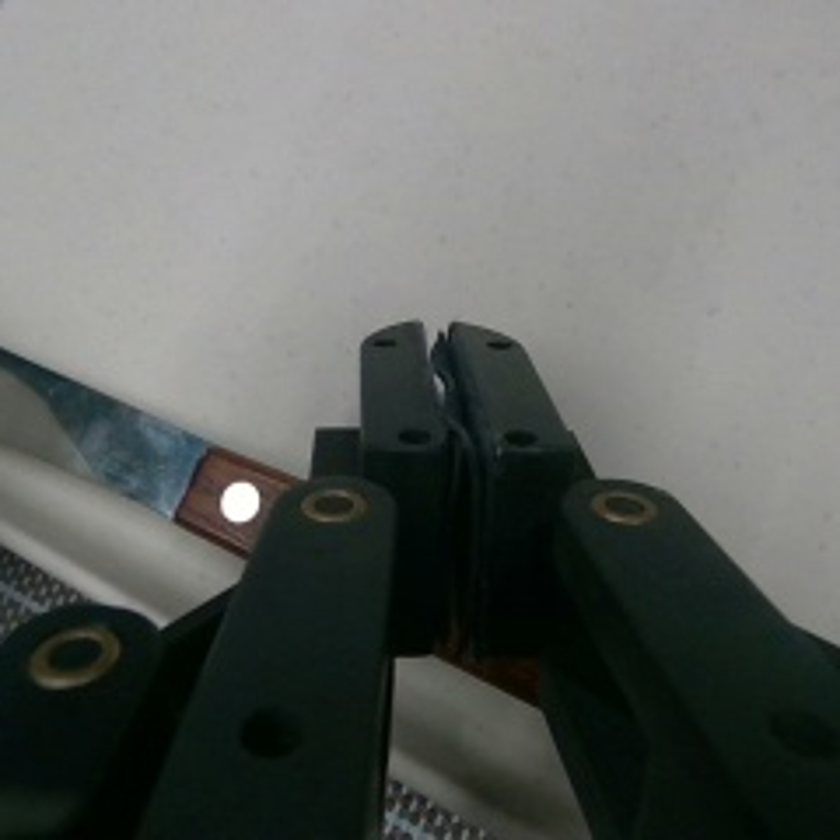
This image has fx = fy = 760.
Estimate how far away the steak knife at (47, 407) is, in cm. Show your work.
True size ≈ 1.4 cm
Edge pixels: (27, 454), (63, 374)
Size in the image = sqrt((63 - 27)^2 + (454 - 374)^2) = 88 px
Depth = focal length * true size / size in the image = 760 * 1.4 / 88 = 12.1 cm
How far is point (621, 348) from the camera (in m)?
0.111
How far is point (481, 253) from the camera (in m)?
0.120
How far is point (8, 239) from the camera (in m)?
0.140
